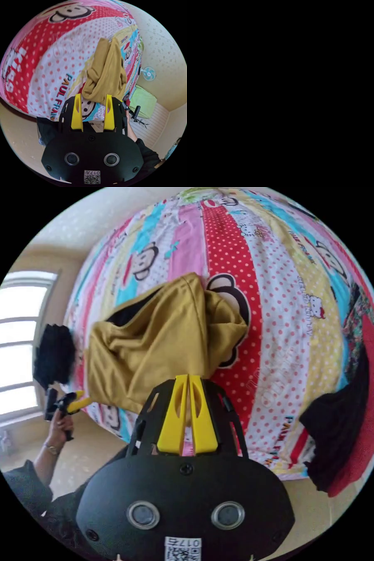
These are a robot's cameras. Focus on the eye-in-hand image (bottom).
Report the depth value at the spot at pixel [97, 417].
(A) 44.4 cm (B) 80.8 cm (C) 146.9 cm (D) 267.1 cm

(A)

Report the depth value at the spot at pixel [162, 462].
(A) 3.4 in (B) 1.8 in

(B)

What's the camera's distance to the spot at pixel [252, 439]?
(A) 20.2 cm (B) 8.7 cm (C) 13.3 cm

(A)

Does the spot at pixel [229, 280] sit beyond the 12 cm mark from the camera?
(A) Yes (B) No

(A)

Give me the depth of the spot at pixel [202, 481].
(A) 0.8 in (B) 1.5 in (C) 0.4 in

(B)

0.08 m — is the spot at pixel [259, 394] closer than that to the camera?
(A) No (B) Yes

(A)

